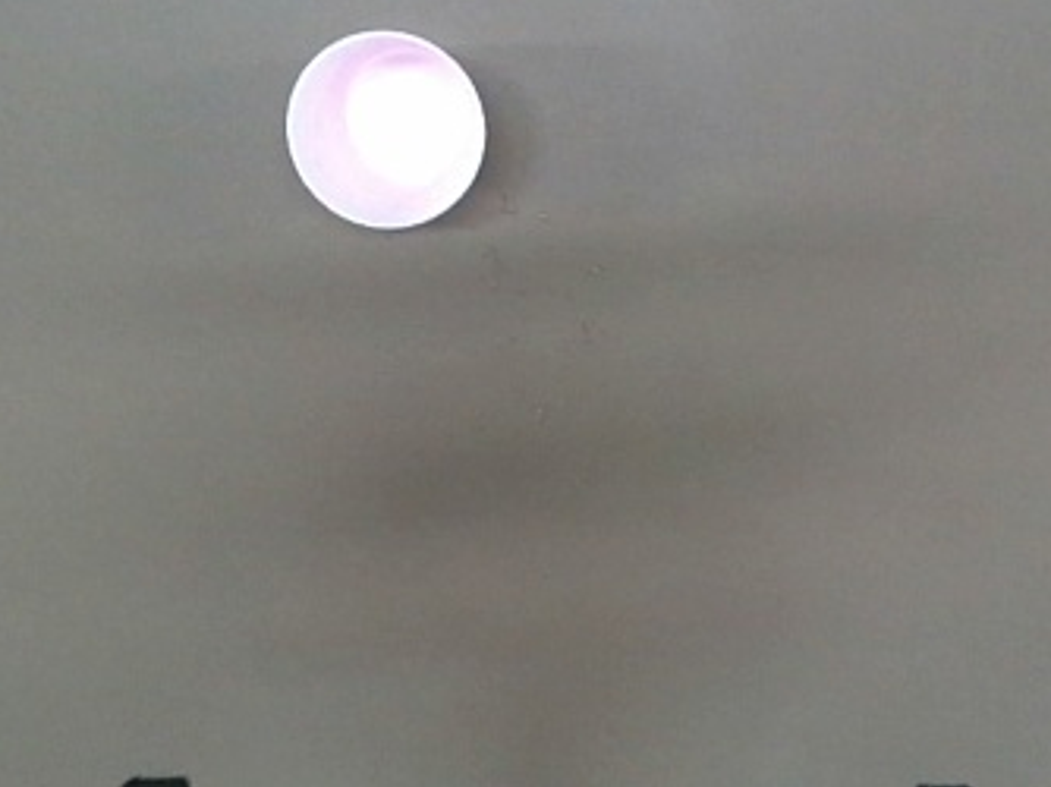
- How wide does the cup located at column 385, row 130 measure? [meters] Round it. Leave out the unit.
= 0.08
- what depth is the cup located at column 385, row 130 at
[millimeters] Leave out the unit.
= 527
